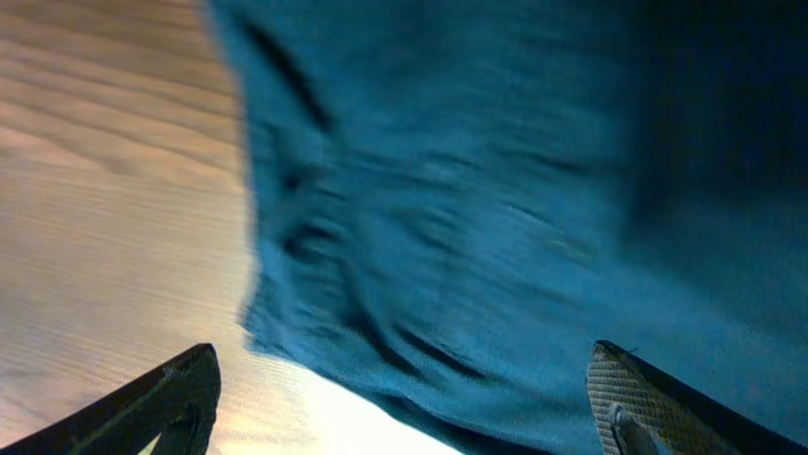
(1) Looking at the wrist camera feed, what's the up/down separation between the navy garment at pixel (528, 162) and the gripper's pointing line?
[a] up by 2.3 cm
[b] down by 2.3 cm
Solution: [a] up by 2.3 cm
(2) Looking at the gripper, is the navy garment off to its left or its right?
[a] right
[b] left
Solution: [a] right
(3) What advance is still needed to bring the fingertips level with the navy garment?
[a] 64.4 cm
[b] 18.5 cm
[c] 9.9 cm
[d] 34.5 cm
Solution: [c] 9.9 cm
